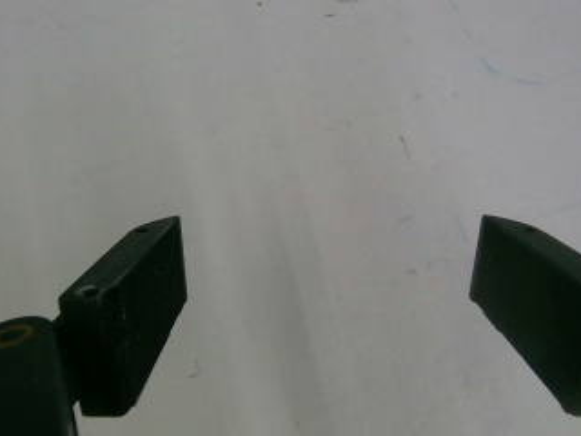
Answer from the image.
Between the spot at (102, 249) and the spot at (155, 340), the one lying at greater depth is the spot at (102, 249).
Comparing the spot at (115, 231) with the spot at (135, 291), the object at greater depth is the spot at (115, 231).
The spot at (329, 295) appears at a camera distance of 196 mm.
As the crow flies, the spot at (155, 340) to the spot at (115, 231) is 129 mm.
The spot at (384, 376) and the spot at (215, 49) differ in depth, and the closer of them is the spot at (384, 376).
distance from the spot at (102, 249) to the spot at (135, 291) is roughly 136 mm
